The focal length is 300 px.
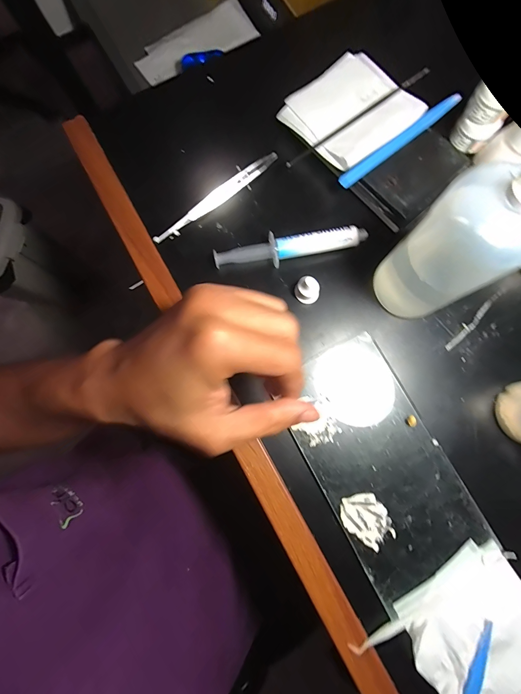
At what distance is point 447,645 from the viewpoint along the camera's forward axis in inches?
8.86

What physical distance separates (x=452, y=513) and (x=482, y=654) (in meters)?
0.092

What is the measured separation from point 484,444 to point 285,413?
0.639ft

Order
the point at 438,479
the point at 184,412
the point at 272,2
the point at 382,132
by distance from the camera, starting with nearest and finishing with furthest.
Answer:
the point at 184,412 < the point at 438,479 < the point at 382,132 < the point at 272,2

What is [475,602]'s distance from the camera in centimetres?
22.8

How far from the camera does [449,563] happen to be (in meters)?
0.234

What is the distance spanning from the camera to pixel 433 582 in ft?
0.763

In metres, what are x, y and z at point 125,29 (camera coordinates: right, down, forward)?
(-0.334, -0.786, 0.751)

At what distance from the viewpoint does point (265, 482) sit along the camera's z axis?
24.7 centimetres

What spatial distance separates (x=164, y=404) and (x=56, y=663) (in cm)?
16.7

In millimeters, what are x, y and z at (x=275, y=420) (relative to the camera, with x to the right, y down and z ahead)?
(8, 42, 174)

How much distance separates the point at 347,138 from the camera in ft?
0.895

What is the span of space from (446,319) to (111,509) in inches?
14.43

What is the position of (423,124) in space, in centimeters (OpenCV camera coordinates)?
(14.7, -20.0, 27.2)

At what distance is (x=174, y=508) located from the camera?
0.372 metres

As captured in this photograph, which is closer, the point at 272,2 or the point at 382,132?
the point at 382,132

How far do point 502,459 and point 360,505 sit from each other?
12.6 cm

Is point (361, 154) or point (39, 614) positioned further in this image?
point (361, 154)

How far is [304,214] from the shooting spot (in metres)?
0.294

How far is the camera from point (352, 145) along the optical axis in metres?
0.270

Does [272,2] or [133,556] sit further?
[272,2]

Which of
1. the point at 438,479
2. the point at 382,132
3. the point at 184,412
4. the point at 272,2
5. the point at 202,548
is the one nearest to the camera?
the point at 184,412

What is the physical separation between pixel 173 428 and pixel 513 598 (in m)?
0.284
